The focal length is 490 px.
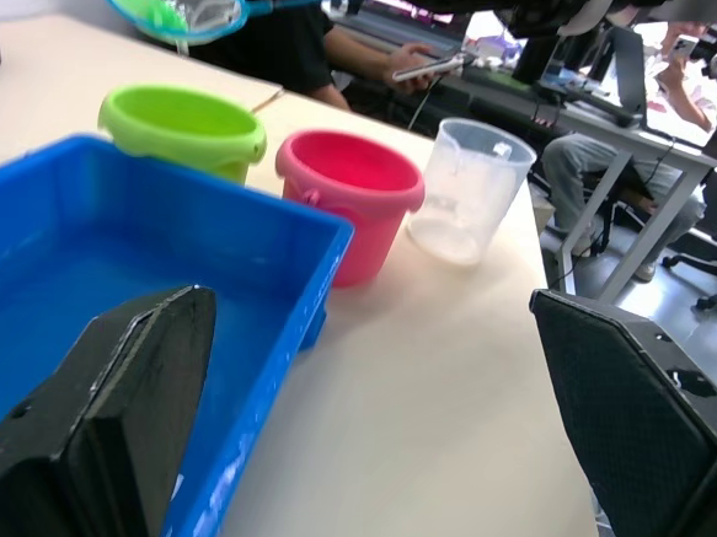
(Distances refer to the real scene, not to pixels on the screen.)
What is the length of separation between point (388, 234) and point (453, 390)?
0.122 m

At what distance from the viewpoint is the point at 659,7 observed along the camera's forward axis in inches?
11.79

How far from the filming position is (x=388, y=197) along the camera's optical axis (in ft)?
1.070

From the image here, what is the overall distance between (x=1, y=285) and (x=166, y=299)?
0.821 ft

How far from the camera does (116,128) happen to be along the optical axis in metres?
0.299

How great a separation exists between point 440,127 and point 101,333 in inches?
15.81

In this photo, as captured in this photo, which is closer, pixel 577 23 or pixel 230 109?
pixel 577 23

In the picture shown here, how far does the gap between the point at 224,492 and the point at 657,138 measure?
1279 millimetres

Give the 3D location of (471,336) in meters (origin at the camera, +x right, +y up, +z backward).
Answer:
(0.086, -0.052, -0.367)

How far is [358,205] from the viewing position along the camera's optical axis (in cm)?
31.8

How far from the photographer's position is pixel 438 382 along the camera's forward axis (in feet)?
1.032

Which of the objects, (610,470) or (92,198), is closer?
(610,470)

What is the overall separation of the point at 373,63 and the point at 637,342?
3.635 ft

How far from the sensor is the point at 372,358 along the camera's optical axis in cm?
31.6

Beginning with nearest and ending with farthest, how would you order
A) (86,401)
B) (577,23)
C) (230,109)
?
(86,401) → (577,23) → (230,109)

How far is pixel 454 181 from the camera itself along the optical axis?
1.377 ft

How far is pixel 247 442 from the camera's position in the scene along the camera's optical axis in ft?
0.554

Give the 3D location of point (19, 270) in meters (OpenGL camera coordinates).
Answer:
(-0.197, -0.001, -0.278)

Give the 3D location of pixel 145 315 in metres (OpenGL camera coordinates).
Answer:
(-0.032, -0.007, -0.072)

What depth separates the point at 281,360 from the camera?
0.204 meters

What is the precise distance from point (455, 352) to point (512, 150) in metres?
0.235

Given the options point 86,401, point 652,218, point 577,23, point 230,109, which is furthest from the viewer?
point 652,218

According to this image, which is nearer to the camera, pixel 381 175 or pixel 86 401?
pixel 86 401
